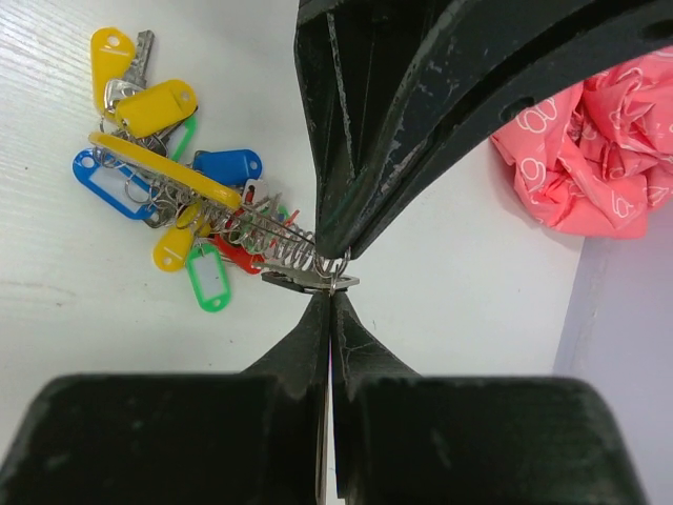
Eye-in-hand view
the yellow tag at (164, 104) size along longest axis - 47 millimeters
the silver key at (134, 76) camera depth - 229 millimeters
